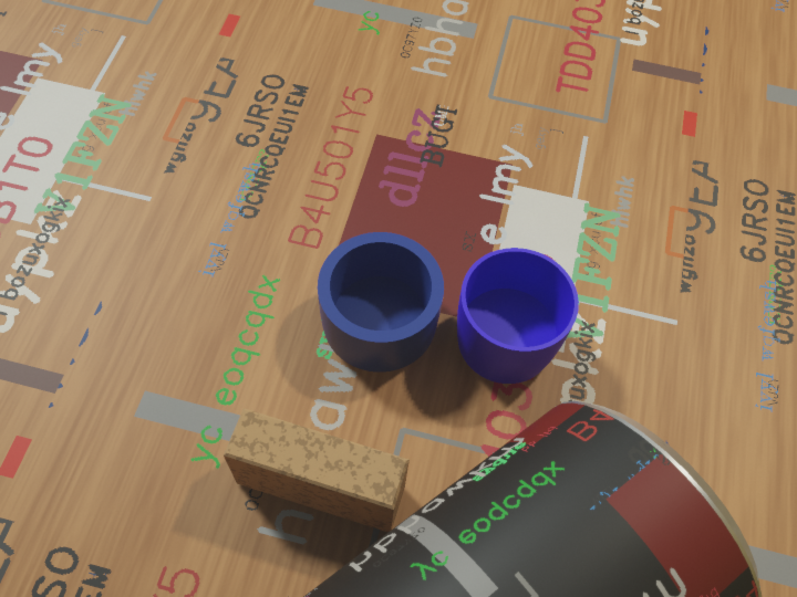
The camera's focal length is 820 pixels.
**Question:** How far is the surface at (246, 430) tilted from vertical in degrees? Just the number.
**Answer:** 90

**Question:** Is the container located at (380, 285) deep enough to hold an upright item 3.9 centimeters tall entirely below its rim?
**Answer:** nope

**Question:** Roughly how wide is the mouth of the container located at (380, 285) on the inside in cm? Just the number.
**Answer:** 3.3

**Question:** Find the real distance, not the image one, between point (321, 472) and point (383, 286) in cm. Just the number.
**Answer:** 8.3

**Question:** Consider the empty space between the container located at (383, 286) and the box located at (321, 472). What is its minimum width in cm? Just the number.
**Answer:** 3.4

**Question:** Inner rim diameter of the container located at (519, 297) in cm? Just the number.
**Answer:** 3.5

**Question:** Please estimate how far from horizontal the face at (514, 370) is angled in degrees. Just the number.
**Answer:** 86

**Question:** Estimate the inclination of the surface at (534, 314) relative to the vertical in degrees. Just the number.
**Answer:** 90

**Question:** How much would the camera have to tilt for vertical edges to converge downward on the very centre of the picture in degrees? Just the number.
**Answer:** 29

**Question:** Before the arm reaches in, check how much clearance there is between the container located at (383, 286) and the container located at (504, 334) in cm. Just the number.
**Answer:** 0.5

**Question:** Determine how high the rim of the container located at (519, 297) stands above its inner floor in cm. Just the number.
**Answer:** 2.3

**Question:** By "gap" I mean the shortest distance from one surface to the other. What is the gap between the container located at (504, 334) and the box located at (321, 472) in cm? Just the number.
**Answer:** 4.5

